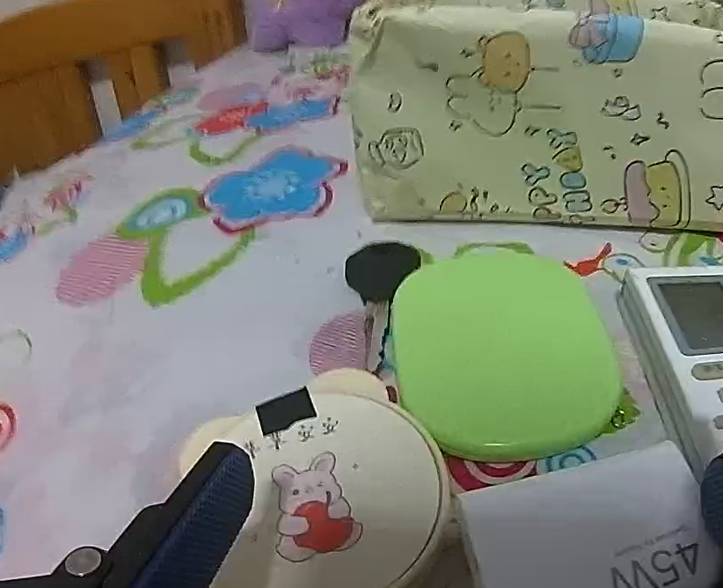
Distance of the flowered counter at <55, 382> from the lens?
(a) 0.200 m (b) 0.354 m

(a)

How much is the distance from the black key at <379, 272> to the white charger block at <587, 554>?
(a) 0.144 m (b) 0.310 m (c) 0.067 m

(a)

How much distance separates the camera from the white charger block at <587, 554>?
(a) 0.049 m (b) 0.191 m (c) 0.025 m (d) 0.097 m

(d)

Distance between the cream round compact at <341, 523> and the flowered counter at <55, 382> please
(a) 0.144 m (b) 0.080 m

(a)

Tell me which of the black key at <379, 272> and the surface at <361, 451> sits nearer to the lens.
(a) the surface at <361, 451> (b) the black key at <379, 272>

(a)

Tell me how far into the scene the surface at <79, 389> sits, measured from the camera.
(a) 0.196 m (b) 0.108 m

(a)

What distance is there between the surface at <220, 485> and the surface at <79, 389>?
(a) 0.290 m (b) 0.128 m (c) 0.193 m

(b)

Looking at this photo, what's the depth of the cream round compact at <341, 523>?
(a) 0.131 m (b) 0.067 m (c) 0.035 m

(a)

